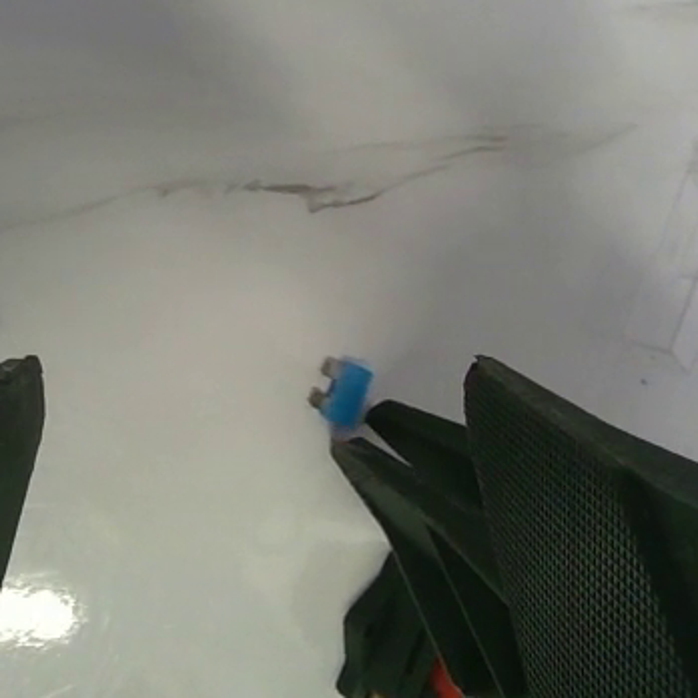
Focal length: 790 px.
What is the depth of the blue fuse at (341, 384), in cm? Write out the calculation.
True span ≈ 2.0 cm
Opposite edges: (332, 425), (347, 360)
Span in the image = √((347 − 332)² + (425 − 360)²) = 67 px
Distance = focal length × true span / span in the image = 790 × 2.0 / 67 = 23.6 cm
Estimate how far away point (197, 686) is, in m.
0.224
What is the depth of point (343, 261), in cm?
22.8
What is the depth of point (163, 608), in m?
0.208
